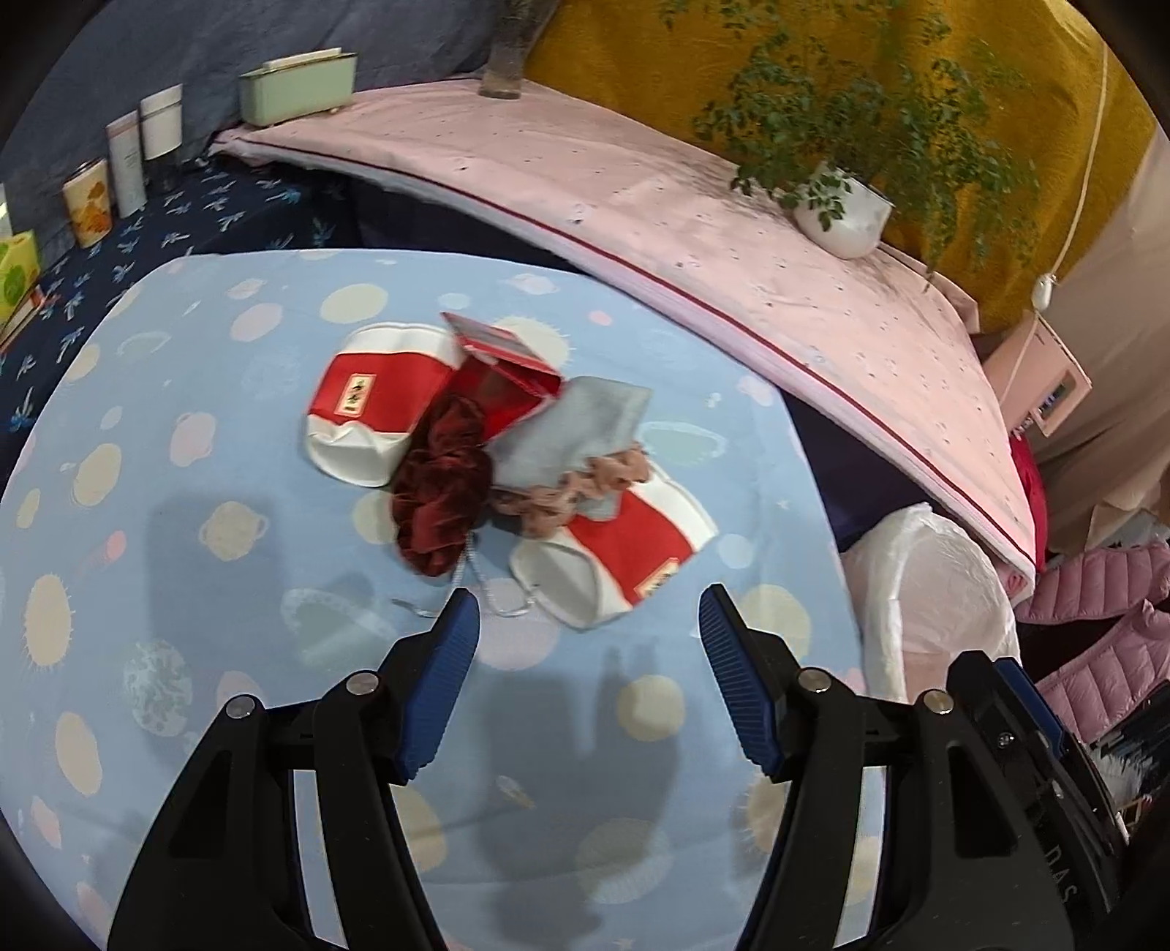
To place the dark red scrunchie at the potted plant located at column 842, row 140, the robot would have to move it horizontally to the right in the image.
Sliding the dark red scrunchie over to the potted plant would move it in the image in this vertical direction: up.
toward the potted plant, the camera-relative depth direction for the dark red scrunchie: farther
